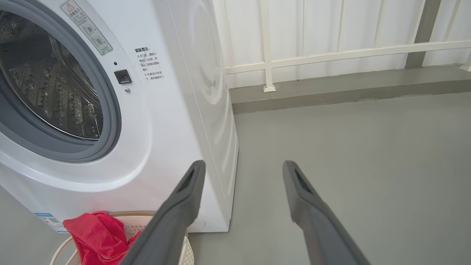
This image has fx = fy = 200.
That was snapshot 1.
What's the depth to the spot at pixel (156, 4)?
Roughly 24.6 centimeters.
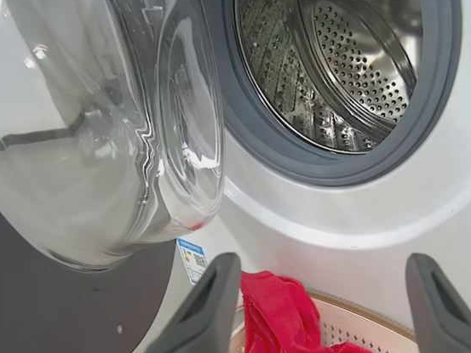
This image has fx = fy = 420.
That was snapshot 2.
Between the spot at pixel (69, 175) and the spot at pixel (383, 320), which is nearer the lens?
The spot at pixel (69, 175).
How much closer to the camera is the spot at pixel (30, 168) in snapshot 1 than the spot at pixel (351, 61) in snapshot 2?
25.0 centimeters.
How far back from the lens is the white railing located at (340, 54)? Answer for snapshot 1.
Roughly 99.1 centimeters.
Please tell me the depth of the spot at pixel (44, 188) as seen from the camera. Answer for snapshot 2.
Roughly 25.0 centimeters.
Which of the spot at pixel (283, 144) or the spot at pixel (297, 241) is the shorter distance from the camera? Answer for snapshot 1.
The spot at pixel (297, 241).
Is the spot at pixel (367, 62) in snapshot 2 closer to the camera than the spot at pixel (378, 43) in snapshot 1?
Yes.
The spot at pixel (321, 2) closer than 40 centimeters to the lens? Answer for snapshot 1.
No.
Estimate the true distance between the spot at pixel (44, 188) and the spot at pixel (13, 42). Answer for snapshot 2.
Roughly 7.6 centimeters.
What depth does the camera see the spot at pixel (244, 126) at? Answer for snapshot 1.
Roughly 97.1 centimeters.
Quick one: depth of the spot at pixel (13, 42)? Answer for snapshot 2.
Roughly 23.2 centimeters.
